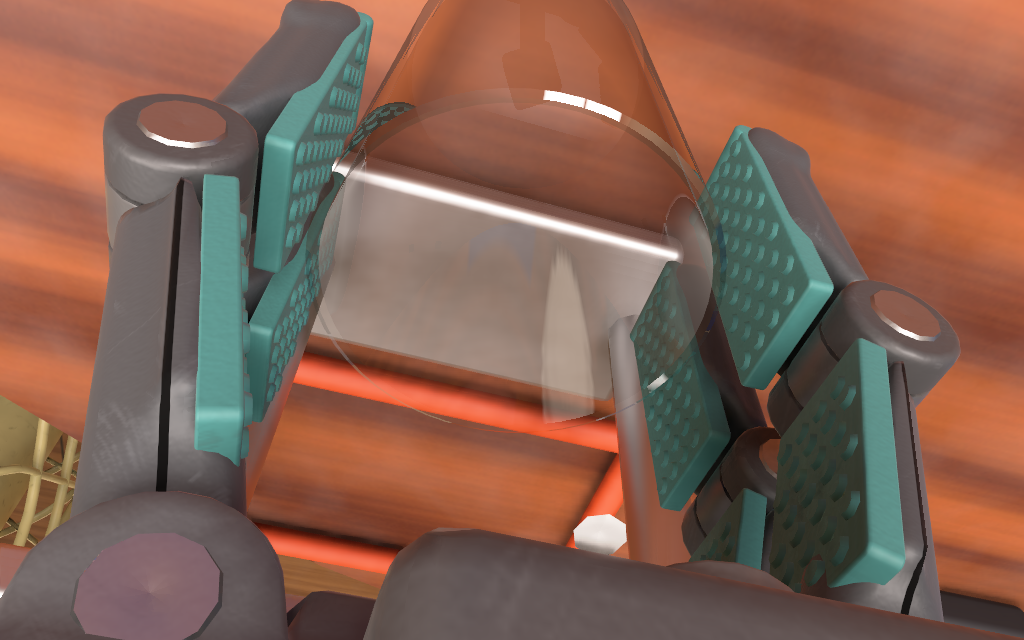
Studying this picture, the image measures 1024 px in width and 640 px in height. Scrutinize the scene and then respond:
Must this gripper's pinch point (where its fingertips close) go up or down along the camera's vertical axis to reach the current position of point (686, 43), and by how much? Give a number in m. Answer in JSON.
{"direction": "up", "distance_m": 0.062}

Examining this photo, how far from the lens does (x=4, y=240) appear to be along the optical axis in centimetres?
26.4

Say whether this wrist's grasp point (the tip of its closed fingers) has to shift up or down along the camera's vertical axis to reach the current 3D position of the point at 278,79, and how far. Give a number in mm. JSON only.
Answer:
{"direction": "up", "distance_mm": 17}

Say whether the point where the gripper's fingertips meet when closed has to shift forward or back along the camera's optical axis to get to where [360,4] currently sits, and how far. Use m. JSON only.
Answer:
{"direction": "forward", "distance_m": 0.076}

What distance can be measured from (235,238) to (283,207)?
22 mm

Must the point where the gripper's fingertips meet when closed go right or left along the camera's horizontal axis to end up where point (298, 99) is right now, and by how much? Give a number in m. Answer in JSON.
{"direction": "left", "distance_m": 0.028}

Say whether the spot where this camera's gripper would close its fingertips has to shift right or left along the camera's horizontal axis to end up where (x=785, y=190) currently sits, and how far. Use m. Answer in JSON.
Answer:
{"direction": "right", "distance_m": 0.041}

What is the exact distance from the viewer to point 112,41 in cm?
22.0

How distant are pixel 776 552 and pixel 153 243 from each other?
2.89 inches

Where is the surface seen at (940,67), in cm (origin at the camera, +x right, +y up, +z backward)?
(11.8, 7.0, -21.8)

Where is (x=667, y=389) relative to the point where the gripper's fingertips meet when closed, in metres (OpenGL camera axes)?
(0.027, -0.026, -0.005)

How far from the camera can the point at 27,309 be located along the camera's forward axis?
0.283 m

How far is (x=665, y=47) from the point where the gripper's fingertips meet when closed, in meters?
0.110

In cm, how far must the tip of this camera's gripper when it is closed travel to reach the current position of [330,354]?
17.3

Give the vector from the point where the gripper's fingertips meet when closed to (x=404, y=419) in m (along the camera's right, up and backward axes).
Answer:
(-0.043, -0.053, -0.177)

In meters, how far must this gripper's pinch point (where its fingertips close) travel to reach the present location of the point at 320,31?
0.045

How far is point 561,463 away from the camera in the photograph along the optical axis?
0.326 m

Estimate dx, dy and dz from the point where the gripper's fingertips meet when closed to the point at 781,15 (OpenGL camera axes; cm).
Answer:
(7.1, 6.8, -7.5)

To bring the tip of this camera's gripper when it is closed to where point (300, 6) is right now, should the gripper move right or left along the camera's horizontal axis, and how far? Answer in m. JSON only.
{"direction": "left", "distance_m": 0.033}
